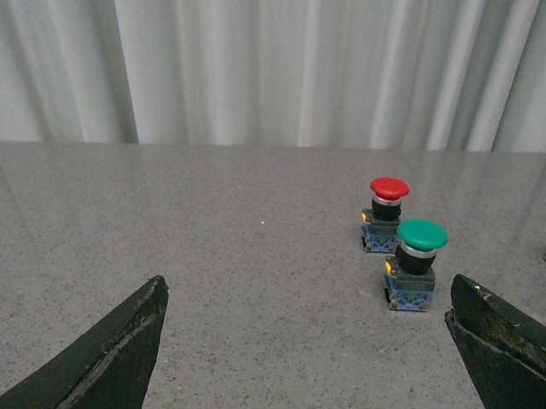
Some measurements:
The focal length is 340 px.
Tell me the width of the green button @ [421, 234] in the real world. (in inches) I'd put it at 1.4 inches.
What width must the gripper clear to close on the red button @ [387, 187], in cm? About 3.5 centimetres.
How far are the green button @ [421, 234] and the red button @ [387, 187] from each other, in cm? My estimate is 9.0 centimetres.
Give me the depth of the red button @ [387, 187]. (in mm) 338 millimetres.
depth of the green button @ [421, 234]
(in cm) It's 25.7 centimetres away.
